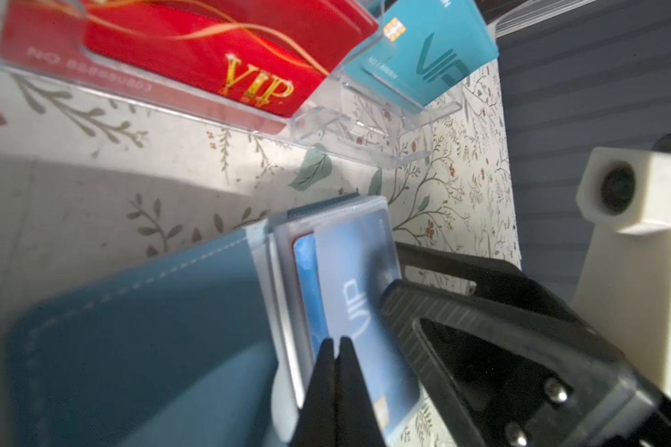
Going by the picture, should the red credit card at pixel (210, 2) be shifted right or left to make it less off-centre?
right

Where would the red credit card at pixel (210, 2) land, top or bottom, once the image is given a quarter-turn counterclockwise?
bottom

